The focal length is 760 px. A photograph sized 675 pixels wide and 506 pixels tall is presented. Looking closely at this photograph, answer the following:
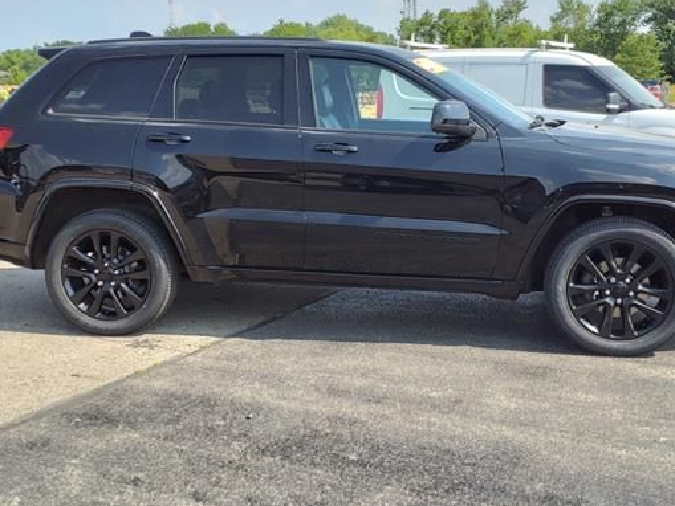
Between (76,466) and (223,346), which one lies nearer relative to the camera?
(76,466)

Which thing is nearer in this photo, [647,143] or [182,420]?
[182,420]

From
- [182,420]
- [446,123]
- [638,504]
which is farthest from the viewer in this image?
[446,123]

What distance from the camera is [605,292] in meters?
4.41

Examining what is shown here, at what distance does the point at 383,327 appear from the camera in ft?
16.6

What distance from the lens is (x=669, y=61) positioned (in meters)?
71.8

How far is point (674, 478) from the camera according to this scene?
119 inches

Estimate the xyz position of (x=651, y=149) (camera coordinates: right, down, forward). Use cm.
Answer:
(180, -59, 431)

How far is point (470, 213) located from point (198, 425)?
196 centimetres

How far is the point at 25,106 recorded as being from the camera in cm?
502

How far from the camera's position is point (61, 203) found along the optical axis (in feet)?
16.5

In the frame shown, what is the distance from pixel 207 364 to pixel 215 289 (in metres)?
1.72

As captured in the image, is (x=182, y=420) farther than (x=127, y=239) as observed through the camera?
No

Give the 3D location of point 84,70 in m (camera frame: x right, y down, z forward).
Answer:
(-1.66, -1.20, 5.02)

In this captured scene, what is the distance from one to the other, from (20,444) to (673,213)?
3588 mm

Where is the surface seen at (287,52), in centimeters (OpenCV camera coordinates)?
(-32, -126, 479)

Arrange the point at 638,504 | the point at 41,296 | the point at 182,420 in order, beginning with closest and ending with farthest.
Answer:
the point at 638,504
the point at 182,420
the point at 41,296

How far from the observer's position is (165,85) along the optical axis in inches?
193

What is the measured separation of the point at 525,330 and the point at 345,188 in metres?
1.53

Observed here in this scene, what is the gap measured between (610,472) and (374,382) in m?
1.38

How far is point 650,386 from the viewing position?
399 cm

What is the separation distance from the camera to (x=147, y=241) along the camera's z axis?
4.86m

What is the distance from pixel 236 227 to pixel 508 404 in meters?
1.99
